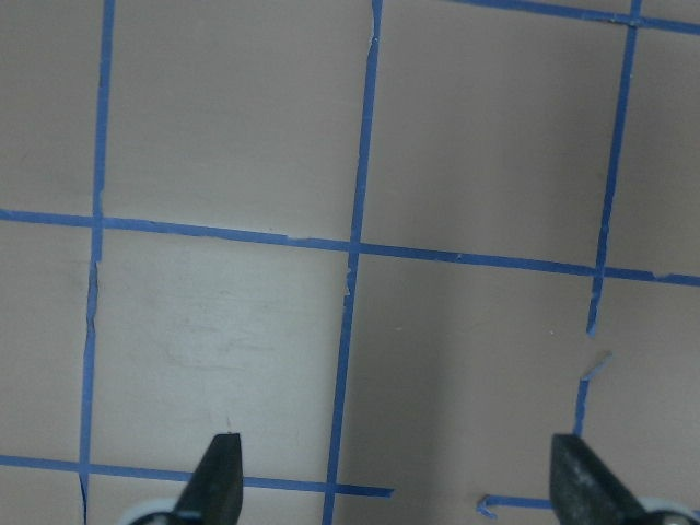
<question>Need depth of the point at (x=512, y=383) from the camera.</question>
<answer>approx. 500 millimeters</answer>
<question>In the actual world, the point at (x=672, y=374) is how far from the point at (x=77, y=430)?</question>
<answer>approx. 594 millimeters</answer>
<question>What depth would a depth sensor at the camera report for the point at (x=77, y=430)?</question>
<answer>approx. 503 millimeters</answer>
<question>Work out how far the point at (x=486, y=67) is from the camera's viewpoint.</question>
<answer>approx. 483 millimeters</answer>
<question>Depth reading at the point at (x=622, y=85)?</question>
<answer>approx. 484 millimeters</answer>
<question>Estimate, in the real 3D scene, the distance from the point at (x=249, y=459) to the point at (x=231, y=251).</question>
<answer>approx. 209 millimeters</answer>
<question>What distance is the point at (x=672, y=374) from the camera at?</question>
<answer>approx. 500 millimeters</answer>
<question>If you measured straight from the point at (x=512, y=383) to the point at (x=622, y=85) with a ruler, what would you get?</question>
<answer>approx. 307 millimeters</answer>
